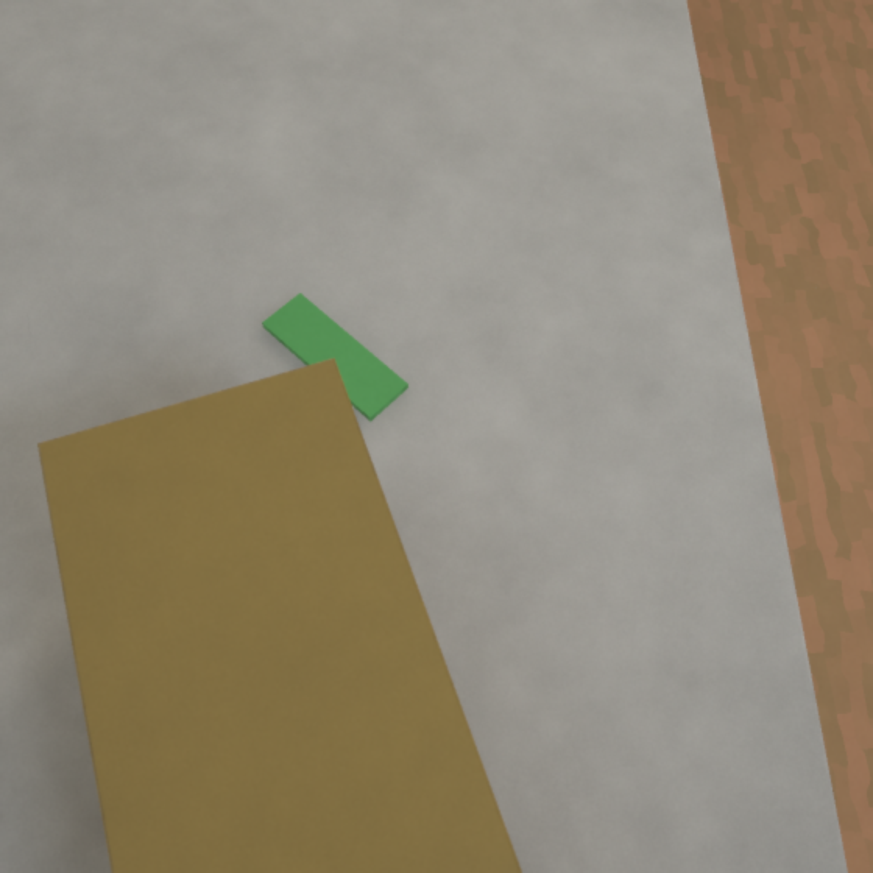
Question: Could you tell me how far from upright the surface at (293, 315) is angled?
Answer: 90 deg

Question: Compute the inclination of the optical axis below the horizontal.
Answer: 64 deg

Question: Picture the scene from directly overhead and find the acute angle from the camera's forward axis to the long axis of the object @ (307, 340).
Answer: 51 deg

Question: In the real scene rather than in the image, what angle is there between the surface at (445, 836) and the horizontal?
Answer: 0 deg

